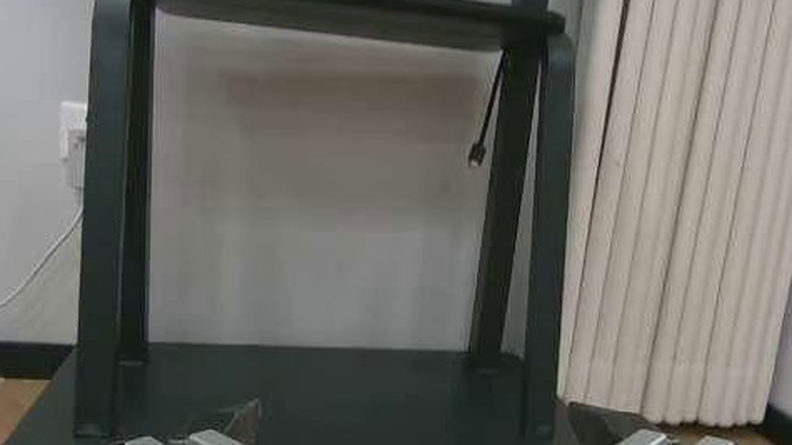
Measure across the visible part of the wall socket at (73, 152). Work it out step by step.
Physical size ≈ 12.0 cm
Edges: (73, 102), (73, 185)
Apparent size = 185 − 102 = 83 px
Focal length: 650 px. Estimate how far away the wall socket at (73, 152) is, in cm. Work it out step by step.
Depth = focal length × physical size / apparent size = 650 × 12.0 / 83 = 94.0 cm
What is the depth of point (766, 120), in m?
0.931
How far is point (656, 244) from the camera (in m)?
0.950
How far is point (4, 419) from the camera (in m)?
0.897
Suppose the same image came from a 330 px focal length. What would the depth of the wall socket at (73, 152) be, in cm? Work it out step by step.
Depth = focal length × physical size / apparent size = 330 × 12.0 / 83 = 47.7 cm
